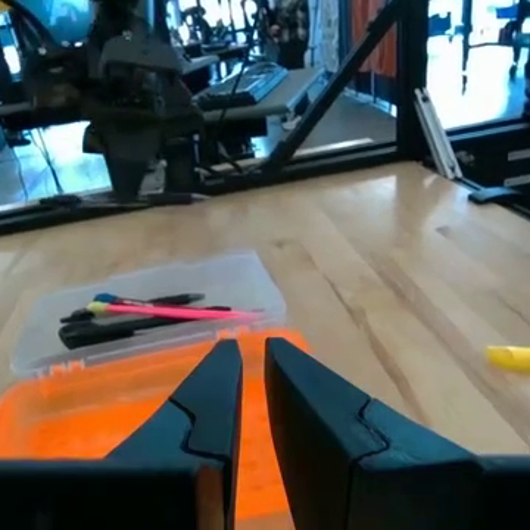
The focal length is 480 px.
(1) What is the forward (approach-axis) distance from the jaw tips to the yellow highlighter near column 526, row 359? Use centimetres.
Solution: 17.5 cm.
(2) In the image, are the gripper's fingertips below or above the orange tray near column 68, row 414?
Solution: Above.
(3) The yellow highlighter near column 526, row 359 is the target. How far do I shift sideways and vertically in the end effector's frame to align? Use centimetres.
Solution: Right 20.0 cm, then down 10.6 cm.
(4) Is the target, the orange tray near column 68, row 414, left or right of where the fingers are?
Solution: Left.
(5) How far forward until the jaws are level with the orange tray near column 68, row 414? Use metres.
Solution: 0.192 m.
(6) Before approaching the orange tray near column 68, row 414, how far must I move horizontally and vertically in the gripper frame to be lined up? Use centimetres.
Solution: Left 11.0 cm, then down 16.2 cm.
